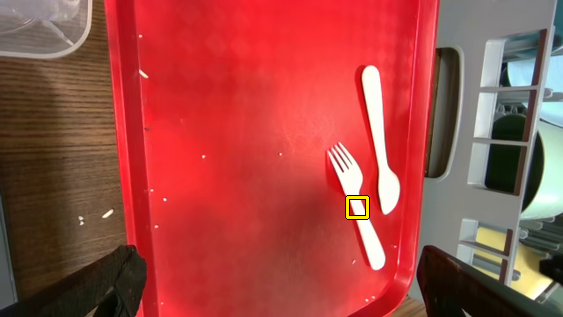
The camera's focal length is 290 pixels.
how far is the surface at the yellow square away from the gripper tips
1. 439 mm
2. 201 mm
2
